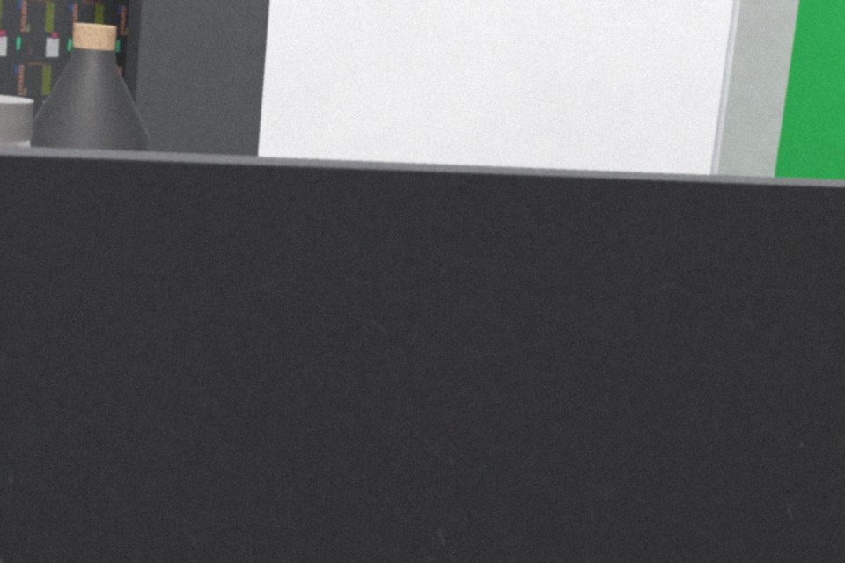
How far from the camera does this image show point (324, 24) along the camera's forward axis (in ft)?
2.697

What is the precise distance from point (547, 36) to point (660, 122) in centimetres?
7.2

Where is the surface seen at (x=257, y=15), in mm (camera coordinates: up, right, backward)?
(722, -448, -4282)

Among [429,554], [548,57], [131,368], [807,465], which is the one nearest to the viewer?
[131,368]

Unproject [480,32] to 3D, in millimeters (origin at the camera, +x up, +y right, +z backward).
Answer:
(128, 29, -807)

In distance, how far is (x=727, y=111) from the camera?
3912mm

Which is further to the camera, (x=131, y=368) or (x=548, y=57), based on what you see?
(x=548, y=57)

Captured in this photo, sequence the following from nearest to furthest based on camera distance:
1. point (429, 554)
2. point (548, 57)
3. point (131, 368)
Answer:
1. point (131, 368)
2. point (429, 554)
3. point (548, 57)

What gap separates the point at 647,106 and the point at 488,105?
81 mm

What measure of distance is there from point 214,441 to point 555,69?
35.2 centimetres

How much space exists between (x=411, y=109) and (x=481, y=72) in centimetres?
4.1

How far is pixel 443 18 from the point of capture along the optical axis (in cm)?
81.0

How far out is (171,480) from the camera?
0.518 m

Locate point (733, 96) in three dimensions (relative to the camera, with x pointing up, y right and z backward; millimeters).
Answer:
(458, 768, -3898)

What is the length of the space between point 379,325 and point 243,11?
12.567 ft

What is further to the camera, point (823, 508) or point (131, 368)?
point (823, 508)

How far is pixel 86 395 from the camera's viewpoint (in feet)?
1.639

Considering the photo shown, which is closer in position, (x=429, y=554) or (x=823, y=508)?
(x=429, y=554)

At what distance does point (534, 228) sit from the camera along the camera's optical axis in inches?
21.75

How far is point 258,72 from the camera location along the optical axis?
431.9 cm

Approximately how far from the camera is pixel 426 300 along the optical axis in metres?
0.541

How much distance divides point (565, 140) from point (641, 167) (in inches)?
1.61

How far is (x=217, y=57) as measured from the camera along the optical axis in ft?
13.987
